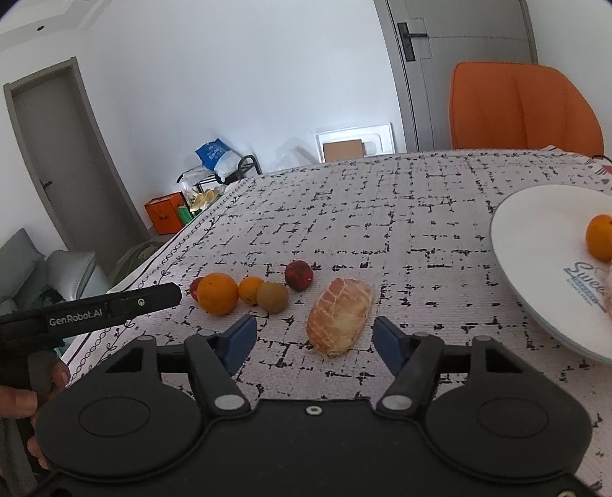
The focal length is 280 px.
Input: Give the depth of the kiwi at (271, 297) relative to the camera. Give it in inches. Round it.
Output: 9 inches
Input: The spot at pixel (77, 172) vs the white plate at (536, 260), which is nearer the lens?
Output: The white plate at (536, 260)
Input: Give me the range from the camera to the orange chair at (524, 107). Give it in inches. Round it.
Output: 20 inches
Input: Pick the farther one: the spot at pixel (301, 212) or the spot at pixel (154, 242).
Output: The spot at pixel (154, 242)
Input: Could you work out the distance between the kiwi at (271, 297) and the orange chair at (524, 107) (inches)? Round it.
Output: 31 inches
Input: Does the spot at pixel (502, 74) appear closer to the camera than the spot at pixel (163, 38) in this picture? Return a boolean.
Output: True
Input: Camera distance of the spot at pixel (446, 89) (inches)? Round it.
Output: 50 inches
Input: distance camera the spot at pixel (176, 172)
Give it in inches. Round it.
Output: 85 inches
